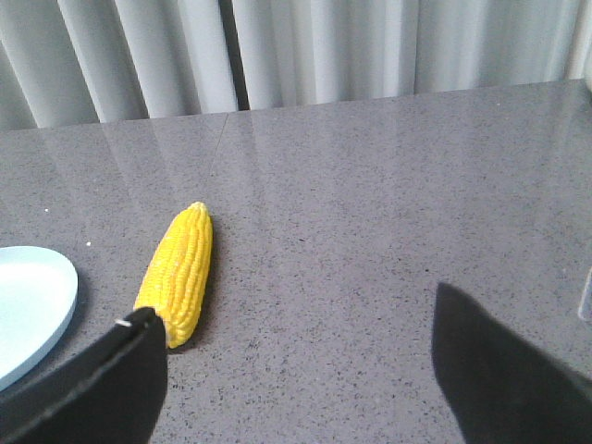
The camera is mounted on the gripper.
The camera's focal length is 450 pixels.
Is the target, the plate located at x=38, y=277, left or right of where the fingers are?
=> left
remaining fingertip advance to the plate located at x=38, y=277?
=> about 29.5 cm
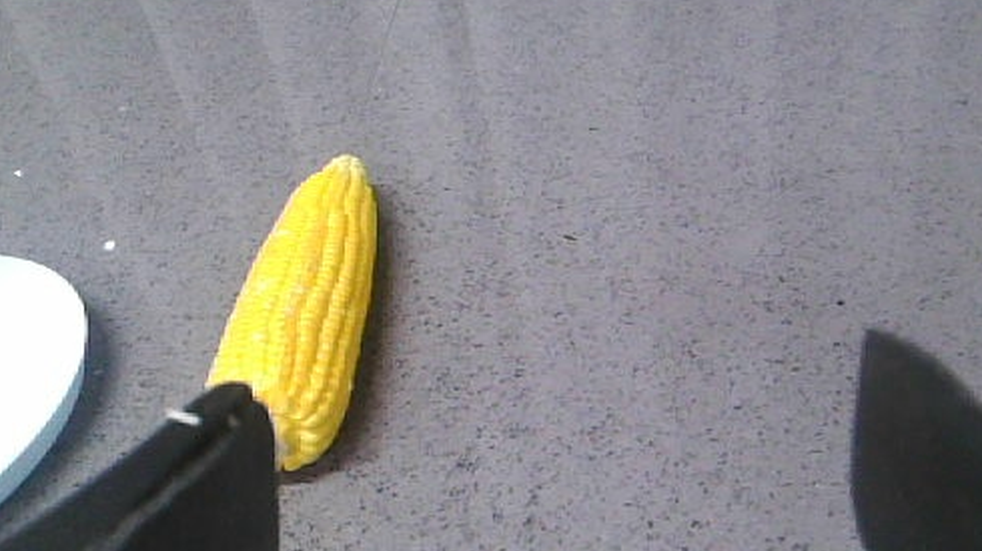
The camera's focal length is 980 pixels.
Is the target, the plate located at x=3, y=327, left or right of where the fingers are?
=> left
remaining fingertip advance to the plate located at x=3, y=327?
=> about 28.9 cm
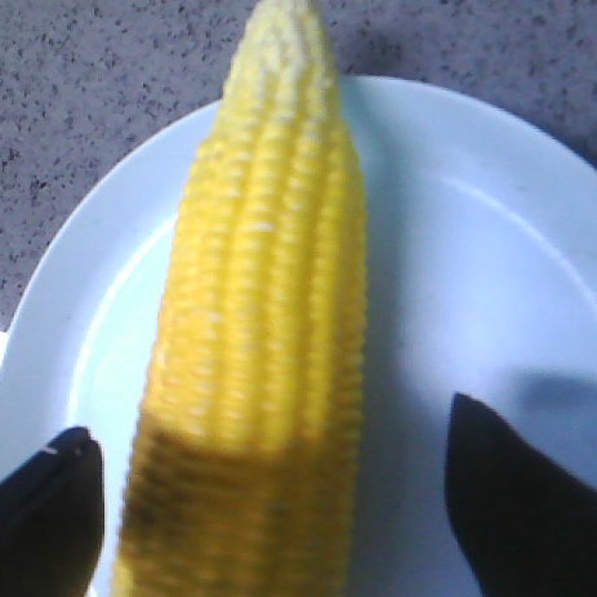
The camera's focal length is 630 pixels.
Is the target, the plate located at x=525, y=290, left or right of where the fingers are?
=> right
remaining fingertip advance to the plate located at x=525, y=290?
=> about 3.1 cm
